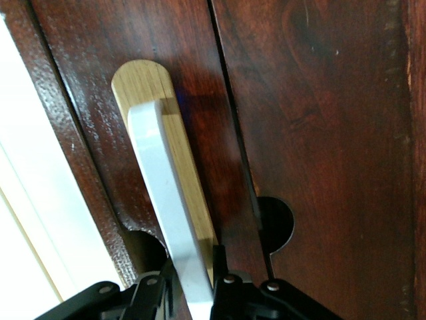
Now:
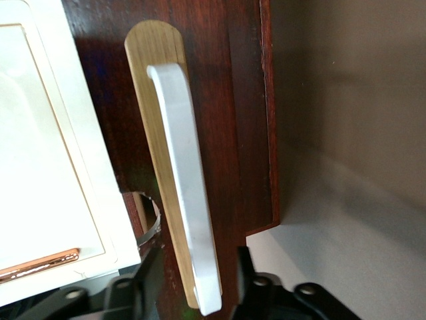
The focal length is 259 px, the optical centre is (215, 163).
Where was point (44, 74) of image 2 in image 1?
out of view
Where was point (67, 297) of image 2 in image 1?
on the gripper
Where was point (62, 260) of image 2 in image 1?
out of view
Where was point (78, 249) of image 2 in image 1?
out of view
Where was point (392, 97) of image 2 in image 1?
out of view
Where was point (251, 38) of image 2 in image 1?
[387, 24]
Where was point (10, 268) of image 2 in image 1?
out of view
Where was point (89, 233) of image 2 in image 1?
out of view
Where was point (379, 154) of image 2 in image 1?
out of view
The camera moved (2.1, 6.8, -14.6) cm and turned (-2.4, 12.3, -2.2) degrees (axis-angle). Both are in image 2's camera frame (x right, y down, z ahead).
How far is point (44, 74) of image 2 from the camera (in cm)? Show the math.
In image 1: out of view, so can't triangulate
Estimated depth ≈ 25.1 cm
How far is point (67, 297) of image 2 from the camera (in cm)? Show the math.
In image 1: it moves with the camera, so can't triangulate
Estimated depth ≈ 10.2 cm
